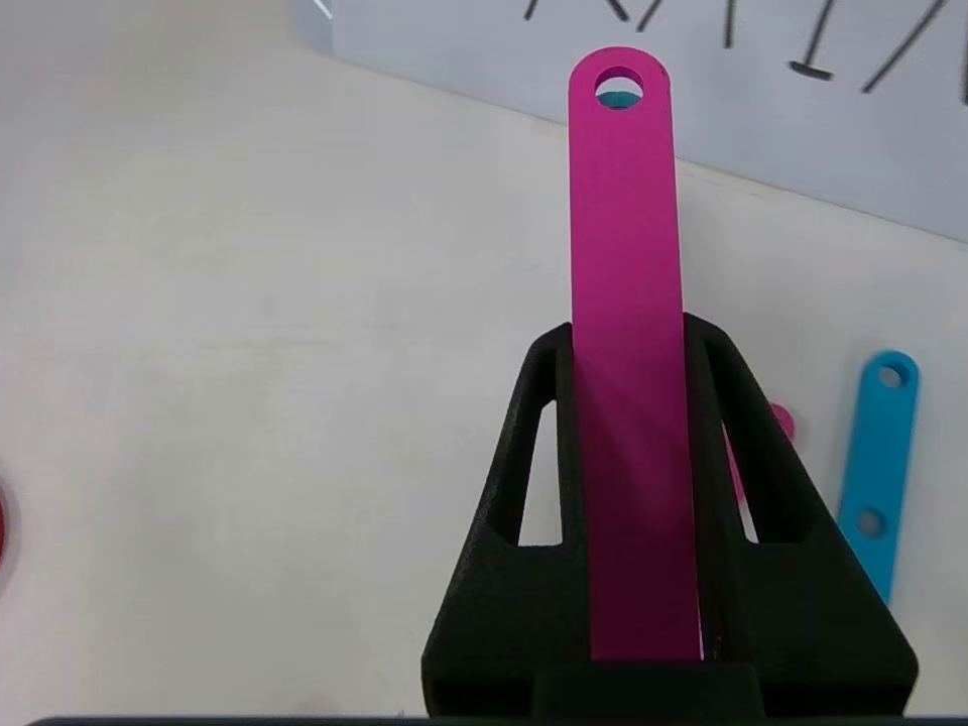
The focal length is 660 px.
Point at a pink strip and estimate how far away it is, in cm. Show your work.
Position in the image: (626, 275)
Opposite edges: (574, 357), (684, 351)
Size in the image = √((684 - 574)² + (357 - 351)²) = 110 px
Real size ≈ 2.0 cm
Distance = focal length · real size / size in the image = 660 · 2.0 / 110 = 12.0 cm
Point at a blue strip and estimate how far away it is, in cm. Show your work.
Position in the image: (890, 374)
Opposite edges: (846, 470), (906, 479)
Size in the image = √((906 - 846)² + (479 - 470)²) = 61 px
Real size ≈ 1.9 cm
Distance = focal length · real size / size in the image = 660 · 1.9 / 61 = 20.6 cm
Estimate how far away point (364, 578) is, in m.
0.22
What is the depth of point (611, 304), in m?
0.12
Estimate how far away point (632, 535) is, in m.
0.12
